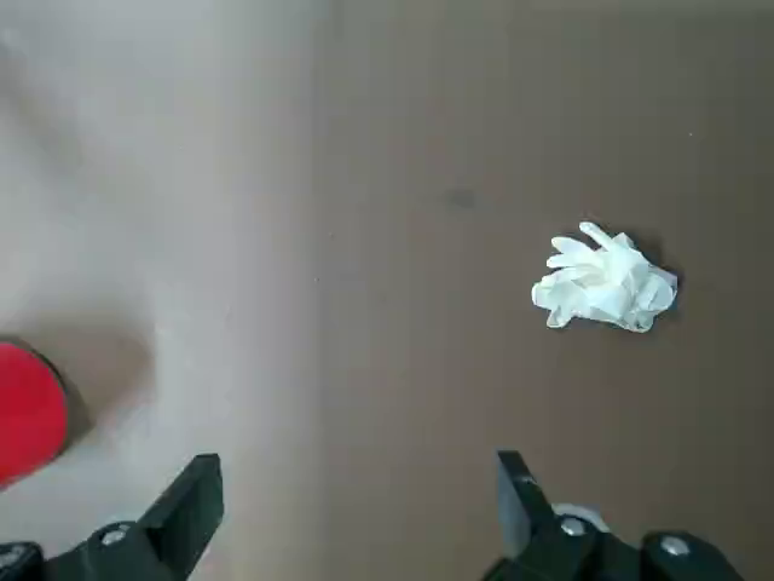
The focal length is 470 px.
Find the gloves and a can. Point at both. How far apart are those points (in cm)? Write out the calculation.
Gloves: at (606, 282), depth ≈ 54.1 cm
Can: at (23, 412), depth ≈ 53.7 cm
Gap across the image ≈ 69.1 cm
Depth gap = 54.1 − 53.7 = 0.4 cm
Straight-line distance = √(gap across the image² + depth gap²) = √(69.1² + 0.4²) = 69.1 cm
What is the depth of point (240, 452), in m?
0.612
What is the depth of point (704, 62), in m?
0.538
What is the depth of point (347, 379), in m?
0.596
